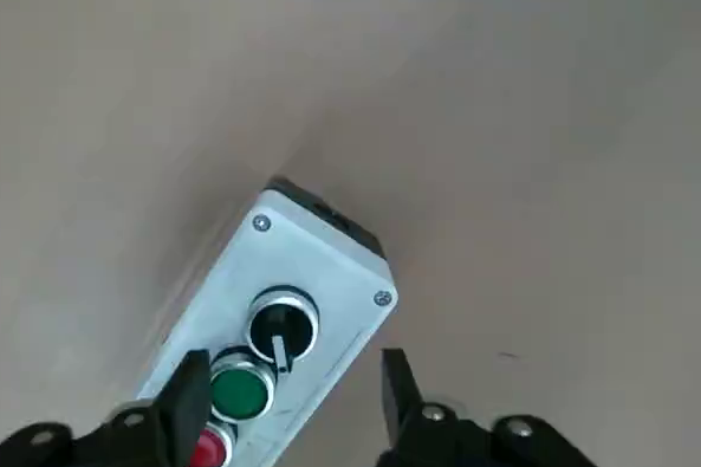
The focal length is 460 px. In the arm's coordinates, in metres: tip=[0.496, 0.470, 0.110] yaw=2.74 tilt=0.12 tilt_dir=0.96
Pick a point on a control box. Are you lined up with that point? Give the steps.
Control box: at (297, 292)
Where the gripper would land: (303, 331)
Offset right in the image ≈ -0.004 m
Offset up in the image ≈ 0.014 m
Image right, in the arm's axes = (cos(yaw), sin(yaw)) = (cos(2.74), sin(2.74)) = (-0.920, 0.391)
Image up, in the arm's axes = (-sin(yaw), cos(yaw)) = (-0.391, -0.920)
Move = offset right · image right + offset up · image up = -0.004 · (-0.920, 0.391) + 0.014 · (-0.391, -0.920) = (-0.002, -0.014) m
Goal = tip + move = (0.496, 0.470) + (-0.002, -0.014) = (0.494, 0.456) m
Distance to move = √((-0.002)² + (-0.014)²) = 0.014 m
Lined up (within 0.02 m)? 0.014 < 0.02, so yes
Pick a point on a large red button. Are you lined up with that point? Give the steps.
Large red button: at (208, 458)
Where the gripper would land: (303, 331)
Offset right in the image ≈ -0.040 m
Offset up in the image ≈ -0.056 m
Image right, in the arm's axes = (cos(yaw), sin(yaw)) = (cos(2.74), sin(2.74)) = (-0.920, 0.391)
Image up, in the arm's axes = (-sin(yaw), cos(yaw)) = (-0.391, -0.920)
Move = offset right · image right + offset up · image up = -0.040 · (-0.920, 0.391) + (-0.056) · (-0.391, -0.920) = (0.059, 0.036) m
Goal = tip + move = (0.496, 0.470) + (0.059, 0.036) = (0.555, 0.506) m
Distance to move = √(0.059² + 0.036²) = 0.069 m
Lined up (within 0.02 m)? 0.069 ≥ 0.02, so no
